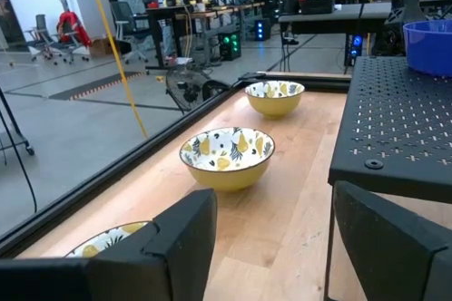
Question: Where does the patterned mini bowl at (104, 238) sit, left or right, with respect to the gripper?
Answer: left

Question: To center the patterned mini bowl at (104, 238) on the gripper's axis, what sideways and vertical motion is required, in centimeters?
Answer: left 15.0; down 13.5

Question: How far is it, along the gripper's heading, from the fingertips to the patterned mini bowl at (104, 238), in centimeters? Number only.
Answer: 14.1

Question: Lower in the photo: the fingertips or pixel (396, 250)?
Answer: pixel (396, 250)

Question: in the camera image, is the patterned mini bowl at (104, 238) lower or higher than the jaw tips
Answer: lower

